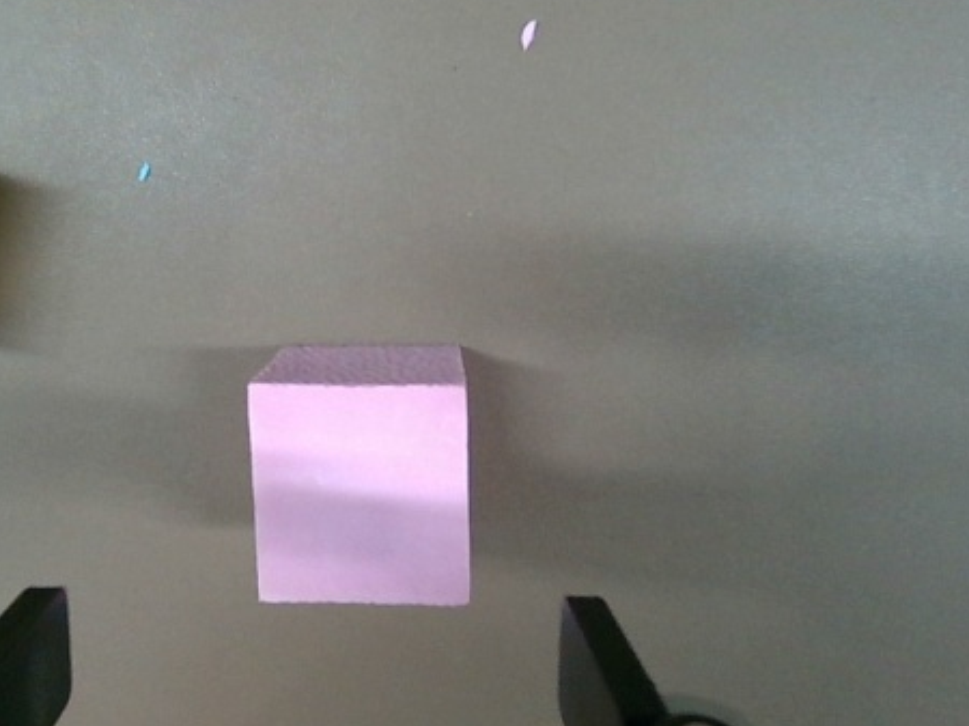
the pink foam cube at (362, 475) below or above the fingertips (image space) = above
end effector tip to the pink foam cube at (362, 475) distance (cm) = 6.9
